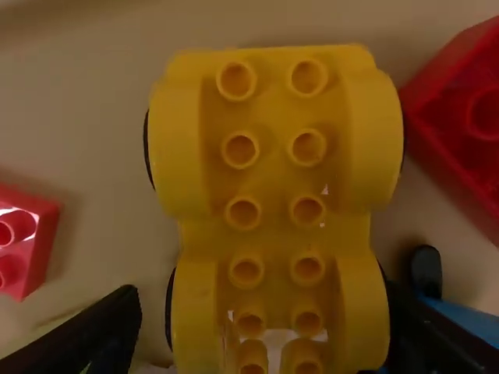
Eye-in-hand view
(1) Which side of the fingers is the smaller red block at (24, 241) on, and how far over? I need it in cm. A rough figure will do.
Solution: 8 centimeters to the left
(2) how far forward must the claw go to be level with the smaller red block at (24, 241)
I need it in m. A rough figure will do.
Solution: Approximately 0.01 meters
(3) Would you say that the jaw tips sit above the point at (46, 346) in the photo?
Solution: Yes
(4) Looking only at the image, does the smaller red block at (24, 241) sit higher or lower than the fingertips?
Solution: Higher
